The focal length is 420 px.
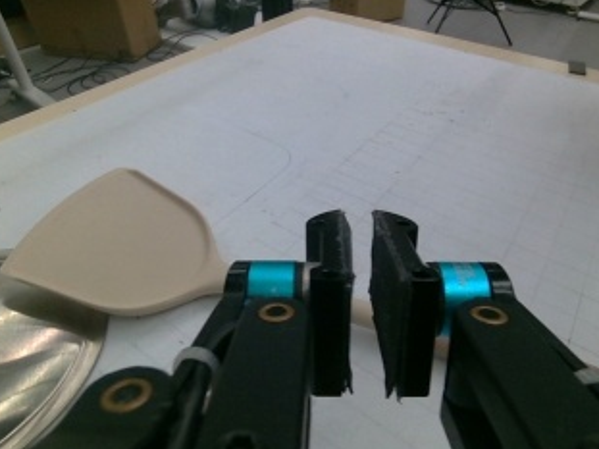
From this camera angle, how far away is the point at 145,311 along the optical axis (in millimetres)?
230

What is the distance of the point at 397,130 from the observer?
389 mm

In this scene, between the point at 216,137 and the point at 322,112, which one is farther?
the point at 322,112

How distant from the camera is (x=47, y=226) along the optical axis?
24.0 centimetres

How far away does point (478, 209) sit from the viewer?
302 millimetres

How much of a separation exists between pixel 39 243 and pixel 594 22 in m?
3.63

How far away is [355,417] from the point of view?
19.2 centimetres

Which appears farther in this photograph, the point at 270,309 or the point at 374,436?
the point at 374,436

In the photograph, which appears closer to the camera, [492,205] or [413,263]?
[413,263]

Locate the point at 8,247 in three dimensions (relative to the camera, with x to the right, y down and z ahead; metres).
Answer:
(-0.188, 0.015, 0.277)

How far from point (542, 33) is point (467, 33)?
50.6 cm

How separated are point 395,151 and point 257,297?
0.31 meters

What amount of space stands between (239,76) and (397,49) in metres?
0.22

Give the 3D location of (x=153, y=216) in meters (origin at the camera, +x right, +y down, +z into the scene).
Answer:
(-0.092, -0.005, 0.268)

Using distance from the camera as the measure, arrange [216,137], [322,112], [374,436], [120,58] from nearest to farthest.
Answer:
1. [374,436]
2. [216,137]
3. [322,112]
4. [120,58]

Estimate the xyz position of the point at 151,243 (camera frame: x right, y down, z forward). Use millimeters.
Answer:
(-90, 12, 257)

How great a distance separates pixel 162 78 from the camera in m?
0.48

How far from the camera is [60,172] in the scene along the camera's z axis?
1.114 feet

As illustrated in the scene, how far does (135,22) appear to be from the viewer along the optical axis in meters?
2.15

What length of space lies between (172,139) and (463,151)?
0.26 meters

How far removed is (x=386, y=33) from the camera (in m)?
0.59

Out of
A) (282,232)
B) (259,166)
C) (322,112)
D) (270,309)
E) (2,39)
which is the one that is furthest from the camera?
(2,39)

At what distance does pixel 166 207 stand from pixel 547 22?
11.025 feet
